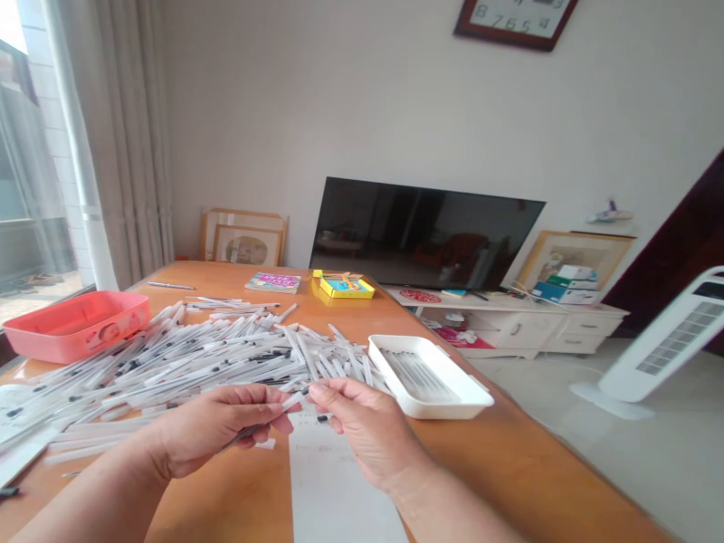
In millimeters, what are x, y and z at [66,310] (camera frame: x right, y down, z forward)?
(-571, 96, 441)

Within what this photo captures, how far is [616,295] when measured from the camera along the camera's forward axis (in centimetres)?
285.3

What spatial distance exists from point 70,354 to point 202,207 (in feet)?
4.96

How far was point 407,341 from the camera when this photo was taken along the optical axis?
59.4cm

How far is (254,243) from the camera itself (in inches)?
68.12

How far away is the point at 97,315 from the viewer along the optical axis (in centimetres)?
49.4

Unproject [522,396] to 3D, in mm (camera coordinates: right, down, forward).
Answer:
(946, 1024, 1957)

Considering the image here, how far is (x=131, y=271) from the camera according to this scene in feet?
3.33

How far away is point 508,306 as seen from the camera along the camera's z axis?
7.172ft

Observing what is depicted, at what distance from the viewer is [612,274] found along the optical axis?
2842 millimetres

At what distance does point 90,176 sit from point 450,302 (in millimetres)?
1994

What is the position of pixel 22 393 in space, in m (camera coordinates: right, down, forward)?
(-0.454, 0.216, 0.280)

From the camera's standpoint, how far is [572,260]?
9.271 ft

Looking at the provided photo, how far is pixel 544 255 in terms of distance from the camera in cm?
265.5

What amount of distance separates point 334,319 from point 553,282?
230.2cm
